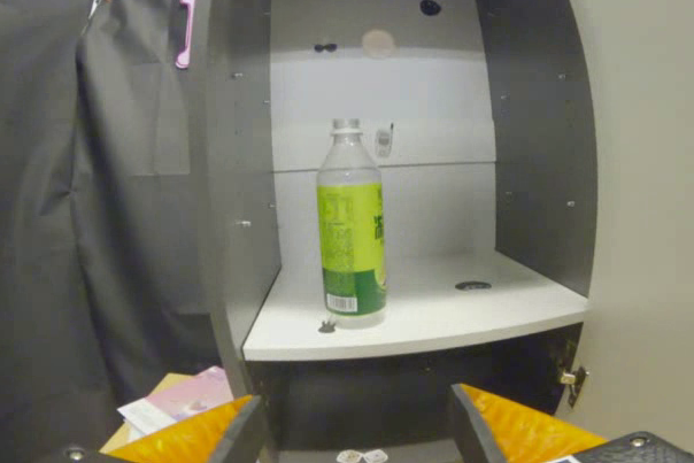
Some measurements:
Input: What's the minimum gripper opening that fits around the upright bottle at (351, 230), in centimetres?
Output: I'd say 6.1 cm.
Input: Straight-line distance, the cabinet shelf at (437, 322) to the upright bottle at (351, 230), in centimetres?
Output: Approximately 14.3 cm.
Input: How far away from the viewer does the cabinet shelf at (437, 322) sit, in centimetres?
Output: The depth is 35.1 cm.
